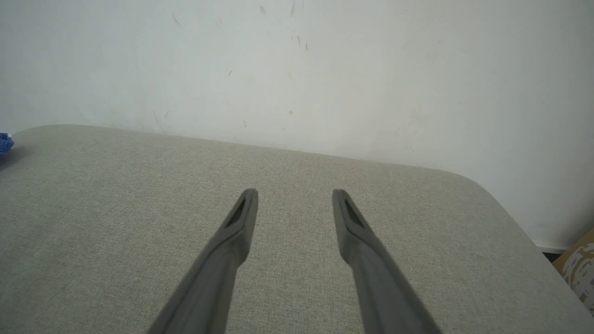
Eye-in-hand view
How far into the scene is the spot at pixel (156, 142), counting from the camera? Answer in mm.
The camera is 469 millimeters from the spot at pixel (156, 142).
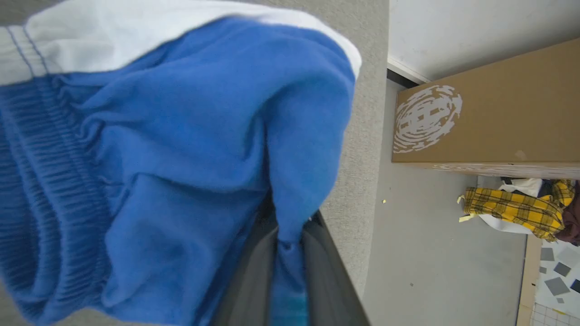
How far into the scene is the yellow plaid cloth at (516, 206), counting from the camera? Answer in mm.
The camera is 807 millimeters from the yellow plaid cloth at (516, 206).
